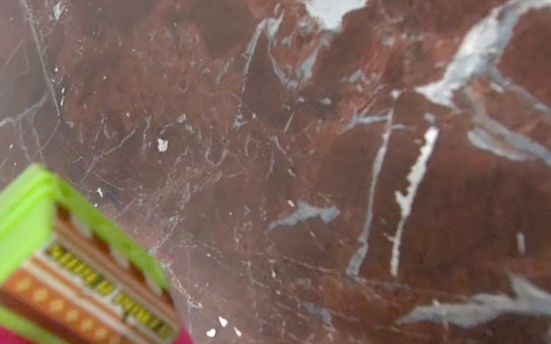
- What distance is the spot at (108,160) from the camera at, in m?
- 0.178 m, roughly.
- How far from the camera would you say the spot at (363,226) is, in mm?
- 110 mm.
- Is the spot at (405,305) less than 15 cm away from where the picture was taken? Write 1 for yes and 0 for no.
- 1
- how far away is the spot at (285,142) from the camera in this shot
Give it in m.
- I'd say 0.127 m.
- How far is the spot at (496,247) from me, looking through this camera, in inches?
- Approximately 3.7 in.
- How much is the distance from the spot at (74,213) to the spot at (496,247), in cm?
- approx 8.1 cm
